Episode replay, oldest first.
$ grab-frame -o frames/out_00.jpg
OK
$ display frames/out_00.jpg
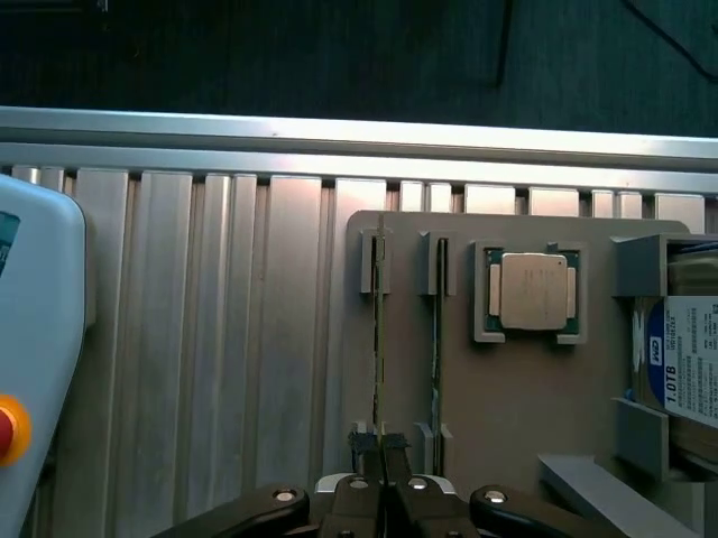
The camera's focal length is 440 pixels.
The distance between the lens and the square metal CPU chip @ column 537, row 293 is twenty-five centimetres.
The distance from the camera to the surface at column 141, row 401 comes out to twenty-six centimetres.
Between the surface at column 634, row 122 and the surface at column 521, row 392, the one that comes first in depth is the surface at column 521, row 392.
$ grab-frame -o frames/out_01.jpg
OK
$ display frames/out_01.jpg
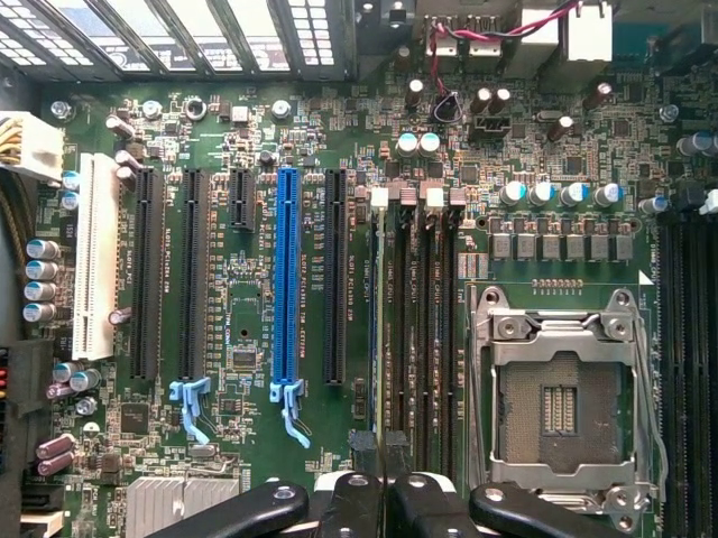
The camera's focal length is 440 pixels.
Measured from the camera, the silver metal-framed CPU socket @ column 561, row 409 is nineteen centimetres away.
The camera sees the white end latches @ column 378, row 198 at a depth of seventeen centimetres.
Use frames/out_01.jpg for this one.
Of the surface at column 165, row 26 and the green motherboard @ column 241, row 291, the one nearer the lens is the surface at column 165, row 26.
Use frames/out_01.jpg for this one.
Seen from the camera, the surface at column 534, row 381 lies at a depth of nineteen centimetres.
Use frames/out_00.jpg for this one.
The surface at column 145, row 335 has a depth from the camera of twenty-six centimetres.
